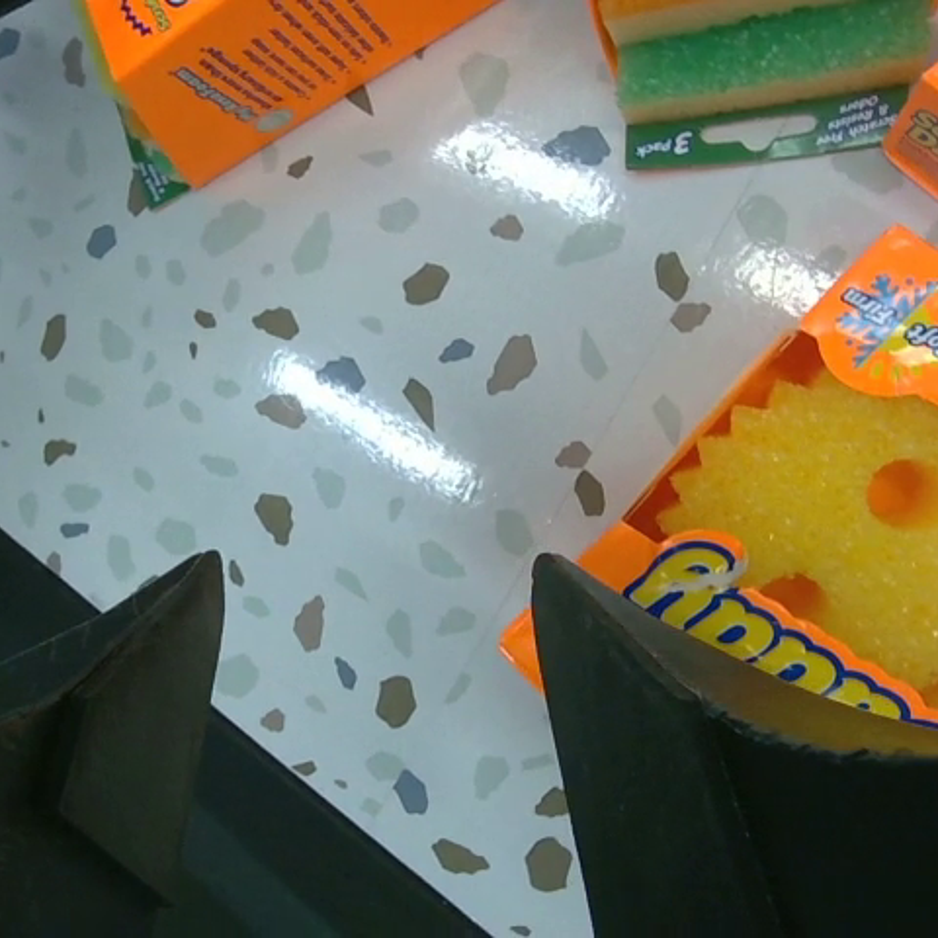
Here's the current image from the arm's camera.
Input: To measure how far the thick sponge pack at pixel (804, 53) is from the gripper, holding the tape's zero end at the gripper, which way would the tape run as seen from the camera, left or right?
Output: right
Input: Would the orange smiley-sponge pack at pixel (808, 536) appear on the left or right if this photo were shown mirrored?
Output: left
